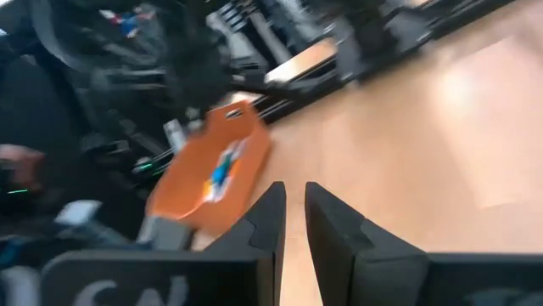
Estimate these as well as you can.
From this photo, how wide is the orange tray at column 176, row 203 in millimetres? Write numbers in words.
One hundred ninety-six millimetres.
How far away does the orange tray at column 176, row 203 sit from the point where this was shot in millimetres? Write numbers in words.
Four hundred fifty-five millimetres.
